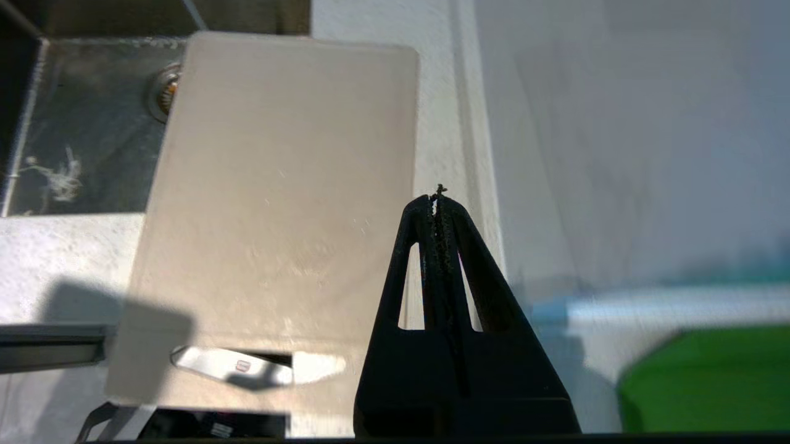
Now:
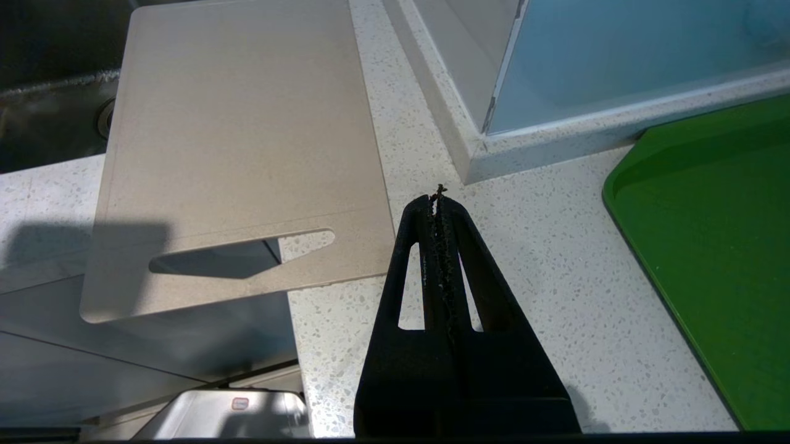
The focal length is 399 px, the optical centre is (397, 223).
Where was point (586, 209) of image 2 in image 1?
[598, 392]
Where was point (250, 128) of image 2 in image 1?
[287, 222]
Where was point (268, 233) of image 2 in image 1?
[285, 346]
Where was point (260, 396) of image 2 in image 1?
[263, 363]
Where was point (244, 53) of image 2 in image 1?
[295, 123]
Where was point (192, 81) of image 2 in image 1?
[237, 149]
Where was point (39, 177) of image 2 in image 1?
[81, 227]
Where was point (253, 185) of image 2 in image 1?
[279, 291]
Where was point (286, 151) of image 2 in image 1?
[317, 258]
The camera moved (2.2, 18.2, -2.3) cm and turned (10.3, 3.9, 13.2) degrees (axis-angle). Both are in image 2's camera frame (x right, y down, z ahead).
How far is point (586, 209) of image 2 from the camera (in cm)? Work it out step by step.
Match in image 1: (598, 392)
Lens distortion: small
Corrected for the turn = (598, 392) rotated by (-10.3, -3.9, -13.2) degrees = (623, 423)
Parallax in y = 423 - 209 = 214 px
Pixels from centre = 423 - 223 = 200 px
Depth = (focal length · move down - pixels from centre · move ahead) / parallax = (399 · 18.2 - 200 · (-2.3)) / 214 = (7261.8 - (-460)) / 214 = 7721.8 / 214 = 36.1 cm
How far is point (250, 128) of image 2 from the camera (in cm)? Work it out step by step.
Match in image 1: (287, 222)
Lens distortion: small
Corrected for the turn = (287, 222) rotated by (-10.3, -3.9, -13.2) degrees = (266, 324)
Parallax in y = 324 - 128 = 196 px
Pixels from centre = 324 - 223 = 101 px
Depth = (focal length · move down - pixels from centre · move ahead) / parallax = (399 · 18.2 - 101 · (-2.3)) / 196 = (7261.8 - (-232.3)) / 196 = 7494.1 / 196 = 38.2 cm
